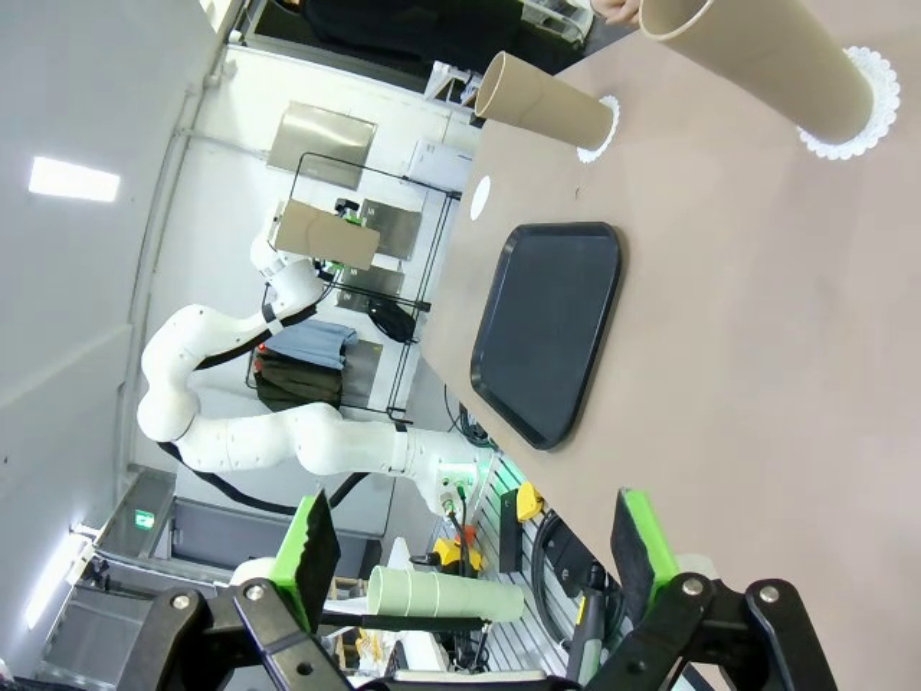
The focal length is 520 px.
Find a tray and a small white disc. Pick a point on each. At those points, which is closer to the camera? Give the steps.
Tray: pixel (554, 331), depth ~ 62.3 cm
Small white disc: pixel (478, 196), depth ~ 104.5 cm
Compare the depths: 62.3 < 104.5
Answer: tray
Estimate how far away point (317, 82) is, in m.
3.925
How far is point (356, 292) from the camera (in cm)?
434.2
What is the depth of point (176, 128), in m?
3.502
